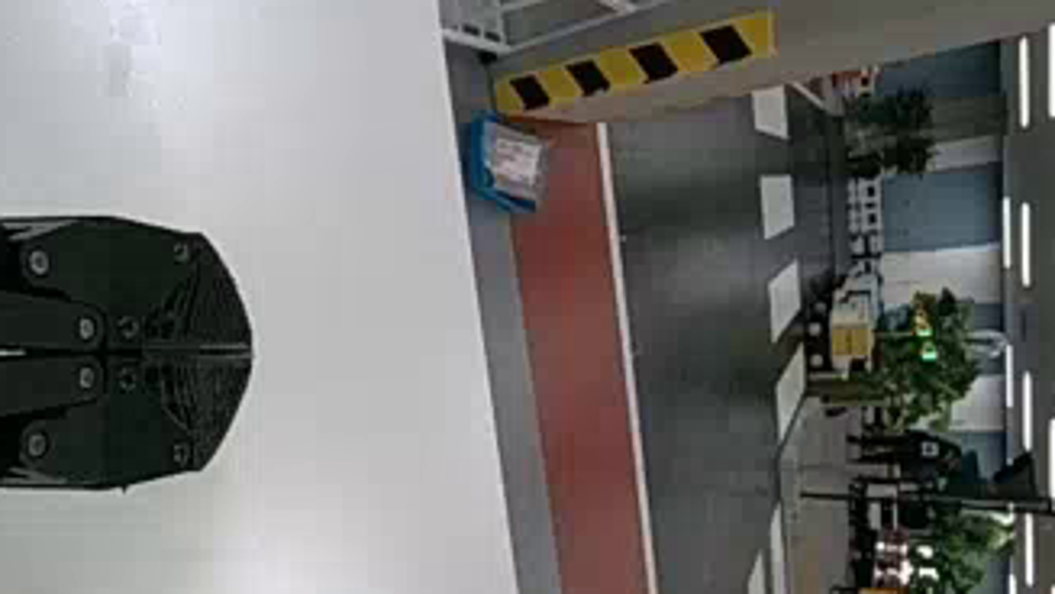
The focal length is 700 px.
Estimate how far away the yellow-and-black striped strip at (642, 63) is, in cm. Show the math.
Real size ≈ 77.4 cm
Edges: (499, 98), (772, 32)
Size in the image = sqrt((772 - 499)^2 + (98 - 32)^2) = 281 px
Depth = focal length * real size / size in the image = 700 * 77.4 / 281 = 192.8 cm
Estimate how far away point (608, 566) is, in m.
2.846
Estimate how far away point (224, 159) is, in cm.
31.3
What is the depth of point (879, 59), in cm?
212.5
